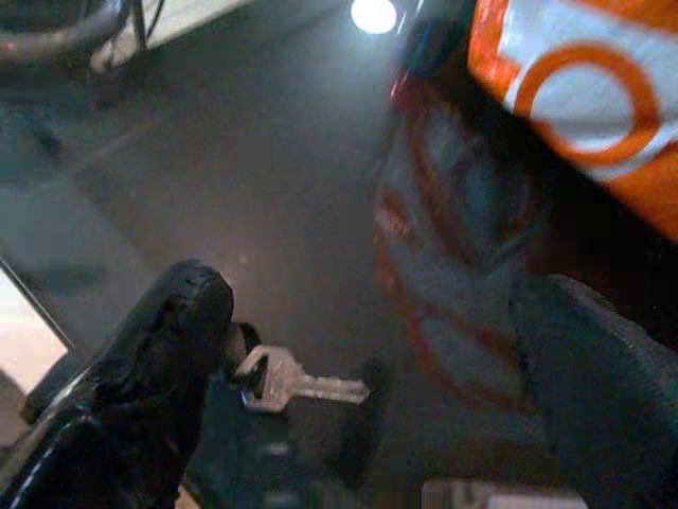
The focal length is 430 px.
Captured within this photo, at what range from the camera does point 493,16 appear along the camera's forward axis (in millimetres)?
210

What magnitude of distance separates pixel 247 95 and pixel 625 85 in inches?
6.90

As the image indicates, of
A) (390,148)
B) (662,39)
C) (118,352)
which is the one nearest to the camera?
(118,352)

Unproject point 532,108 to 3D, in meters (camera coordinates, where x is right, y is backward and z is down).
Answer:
(0.096, -0.208, -0.069)

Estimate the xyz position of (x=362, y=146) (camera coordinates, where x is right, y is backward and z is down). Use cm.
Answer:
(1.4, -22.5, -5.4)

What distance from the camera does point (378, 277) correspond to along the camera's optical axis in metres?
0.195

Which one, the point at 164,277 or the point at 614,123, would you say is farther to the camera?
the point at 614,123

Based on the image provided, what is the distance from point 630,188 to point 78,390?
0.742ft

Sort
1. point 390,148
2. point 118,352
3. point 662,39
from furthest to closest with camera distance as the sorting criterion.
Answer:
point 390,148, point 662,39, point 118,352

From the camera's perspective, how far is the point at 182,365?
0.075m

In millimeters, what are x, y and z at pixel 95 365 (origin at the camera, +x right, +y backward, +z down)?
(-36, -65, 17)

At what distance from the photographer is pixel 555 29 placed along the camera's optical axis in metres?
0.183

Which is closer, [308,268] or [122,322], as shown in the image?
[122,322]

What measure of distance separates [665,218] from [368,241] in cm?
13.8

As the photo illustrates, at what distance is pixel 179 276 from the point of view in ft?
0.271

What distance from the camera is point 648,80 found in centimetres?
16.6

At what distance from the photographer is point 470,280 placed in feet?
0.657

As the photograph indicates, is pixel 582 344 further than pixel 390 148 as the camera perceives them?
No

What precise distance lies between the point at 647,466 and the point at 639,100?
164 mm

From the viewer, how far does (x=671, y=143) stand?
17.3 centimetres

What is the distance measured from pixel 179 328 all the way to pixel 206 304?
1.0 cm

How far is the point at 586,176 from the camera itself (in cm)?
23.2
